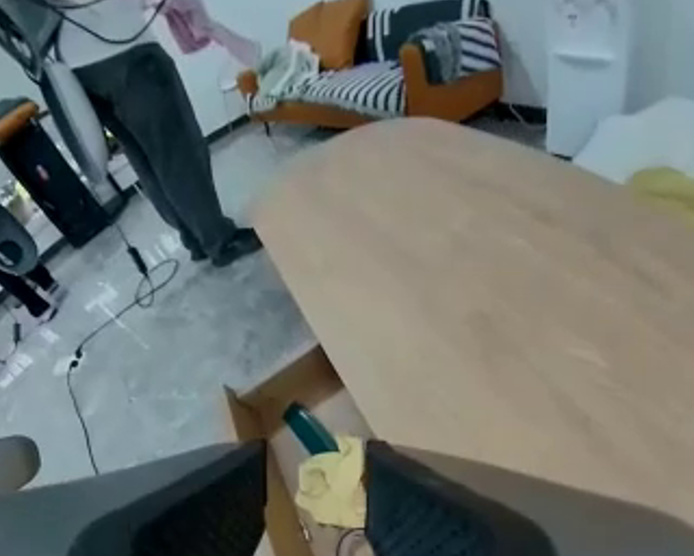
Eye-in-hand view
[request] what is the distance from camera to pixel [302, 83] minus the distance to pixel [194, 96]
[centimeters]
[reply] -78 cm.
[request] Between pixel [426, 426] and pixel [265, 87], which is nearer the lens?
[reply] Pixel [426, 426].
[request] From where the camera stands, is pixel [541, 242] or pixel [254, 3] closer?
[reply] Pixel [541, 242].
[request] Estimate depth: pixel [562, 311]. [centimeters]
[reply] 31 cm.
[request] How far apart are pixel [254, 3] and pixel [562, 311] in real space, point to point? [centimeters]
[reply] 313 cm.
